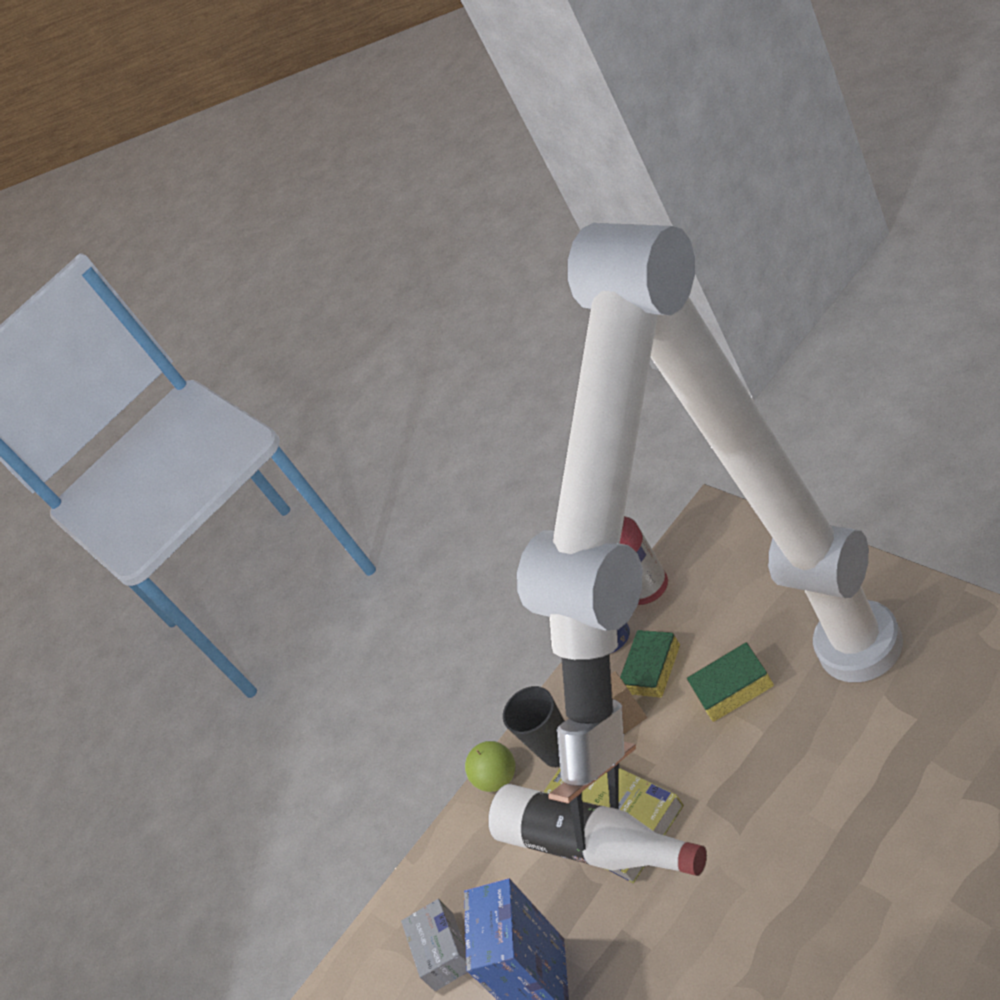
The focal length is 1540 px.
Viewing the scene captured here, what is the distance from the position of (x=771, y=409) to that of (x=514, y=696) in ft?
4.70

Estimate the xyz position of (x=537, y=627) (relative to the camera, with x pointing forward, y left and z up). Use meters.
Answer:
(3.166, -0.077, -0.263)

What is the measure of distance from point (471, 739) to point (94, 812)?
3.026 ft

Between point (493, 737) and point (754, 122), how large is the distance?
1322 mm

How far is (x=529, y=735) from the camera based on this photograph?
1.99 meters

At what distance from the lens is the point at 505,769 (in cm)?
204.9

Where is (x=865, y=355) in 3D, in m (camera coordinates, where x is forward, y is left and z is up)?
(3.258, -0.775, 0.307)

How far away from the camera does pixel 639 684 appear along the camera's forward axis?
2.06 metres

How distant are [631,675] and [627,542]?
0.18m

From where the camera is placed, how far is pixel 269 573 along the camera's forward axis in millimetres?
3641

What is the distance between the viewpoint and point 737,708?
200.3 centimetres

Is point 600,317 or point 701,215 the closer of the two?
point 600,317

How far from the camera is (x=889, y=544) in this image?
9.564ft

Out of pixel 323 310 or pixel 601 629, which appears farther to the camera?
pixel 323 310

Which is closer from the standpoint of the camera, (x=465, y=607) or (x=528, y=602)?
(x=528, y=602)

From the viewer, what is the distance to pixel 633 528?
211.0cm

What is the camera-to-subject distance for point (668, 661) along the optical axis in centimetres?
207.7
